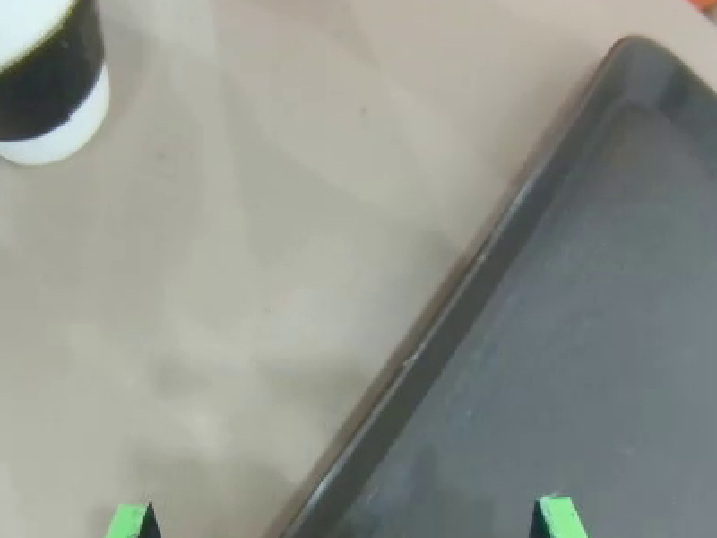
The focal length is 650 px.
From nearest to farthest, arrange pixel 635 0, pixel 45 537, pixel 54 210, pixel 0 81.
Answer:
1. pixel 0 81
2. pixel 45 537
3. pixel 54 210
4. pixel 635 0

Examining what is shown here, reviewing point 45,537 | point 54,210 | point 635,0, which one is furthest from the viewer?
point 635,0

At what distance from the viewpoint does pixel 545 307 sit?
0.890 feet

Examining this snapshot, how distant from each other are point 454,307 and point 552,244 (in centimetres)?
6.7

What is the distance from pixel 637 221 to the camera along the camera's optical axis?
290mm

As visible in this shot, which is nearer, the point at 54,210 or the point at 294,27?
the point at 54,210

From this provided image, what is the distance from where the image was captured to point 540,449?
25.7 centimetres

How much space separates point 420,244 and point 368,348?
49 millimetres

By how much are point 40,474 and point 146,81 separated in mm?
170

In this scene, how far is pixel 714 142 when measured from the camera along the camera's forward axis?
0.987 ft

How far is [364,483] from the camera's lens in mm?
241

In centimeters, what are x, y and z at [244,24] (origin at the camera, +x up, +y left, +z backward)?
(11.3, 5.1, -28.1)

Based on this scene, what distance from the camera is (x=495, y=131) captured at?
0.29 meters

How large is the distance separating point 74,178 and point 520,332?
0.649ft

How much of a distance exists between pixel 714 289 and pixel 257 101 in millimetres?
235

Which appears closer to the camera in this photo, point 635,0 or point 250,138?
point 250,138

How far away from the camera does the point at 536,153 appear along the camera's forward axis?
0.955 feet

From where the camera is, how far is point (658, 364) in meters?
0.28

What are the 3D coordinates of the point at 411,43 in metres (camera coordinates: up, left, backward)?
(0.106, -0.025, -0.293)

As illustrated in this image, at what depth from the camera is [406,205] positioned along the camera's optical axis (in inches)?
10.79

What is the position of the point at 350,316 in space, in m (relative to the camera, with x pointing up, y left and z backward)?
(-0.019, 0.003, -0.259)

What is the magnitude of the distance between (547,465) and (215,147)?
192mm
